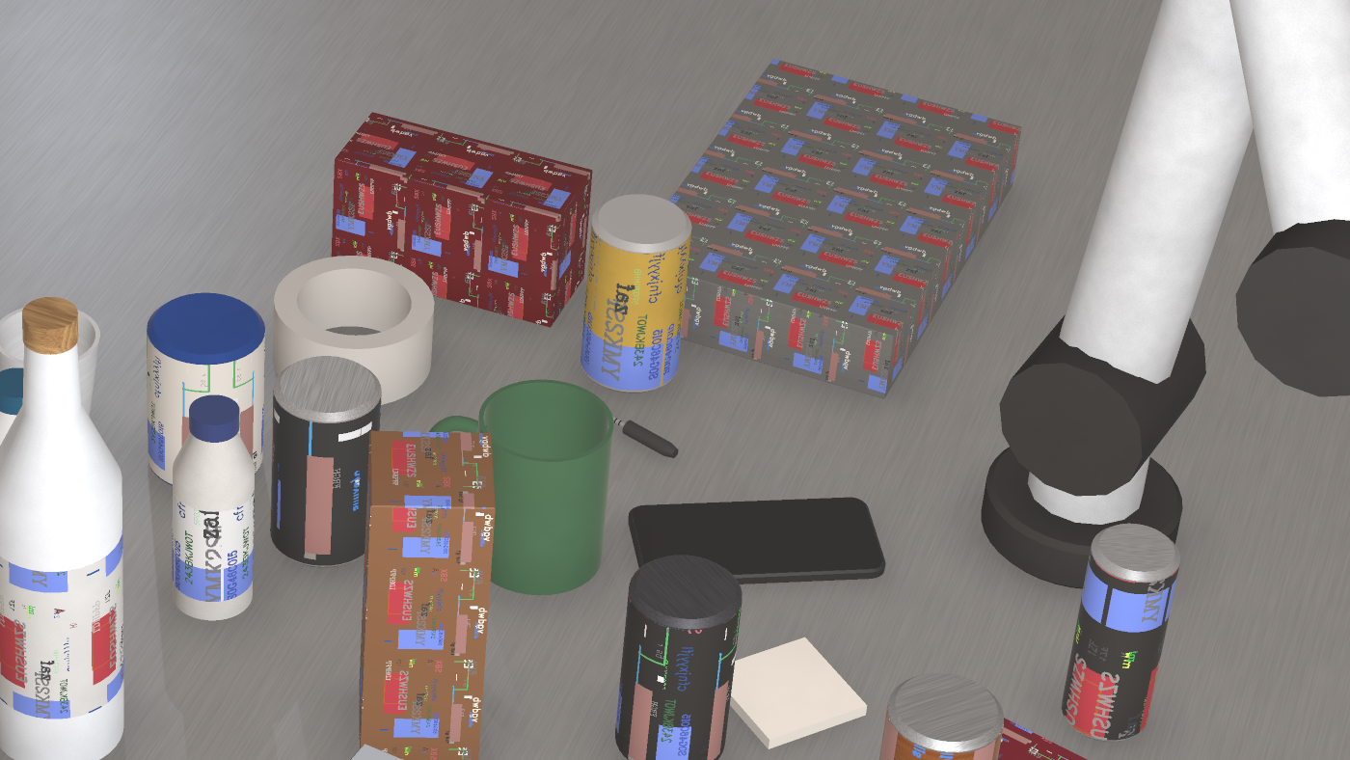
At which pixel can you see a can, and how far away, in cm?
[1120, 632], 225.4 cm

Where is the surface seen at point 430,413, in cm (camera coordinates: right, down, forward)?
(-16.2, 2.2, 251.9)

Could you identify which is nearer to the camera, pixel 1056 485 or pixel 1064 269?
pixel 1056 485

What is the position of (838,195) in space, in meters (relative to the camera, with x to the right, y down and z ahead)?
(0.115, -0.129, 2.670)

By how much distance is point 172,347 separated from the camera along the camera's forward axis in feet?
7.78

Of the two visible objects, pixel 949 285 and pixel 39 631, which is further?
pixel 949 285

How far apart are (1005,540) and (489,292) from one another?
0.41m

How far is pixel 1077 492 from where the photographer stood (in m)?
2.39

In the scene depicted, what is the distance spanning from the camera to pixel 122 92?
279.9cm

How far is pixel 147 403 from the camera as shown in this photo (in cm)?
242.4

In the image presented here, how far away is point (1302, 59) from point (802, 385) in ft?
1.81

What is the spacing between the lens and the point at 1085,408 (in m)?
2.35

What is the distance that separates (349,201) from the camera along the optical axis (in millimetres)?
2603

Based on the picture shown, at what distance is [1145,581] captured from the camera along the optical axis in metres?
2.23

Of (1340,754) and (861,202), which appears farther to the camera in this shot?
(861,202)

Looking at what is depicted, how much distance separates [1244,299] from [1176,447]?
0.41 metres

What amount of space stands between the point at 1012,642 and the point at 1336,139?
1.374ft

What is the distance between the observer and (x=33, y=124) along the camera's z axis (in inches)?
108.46
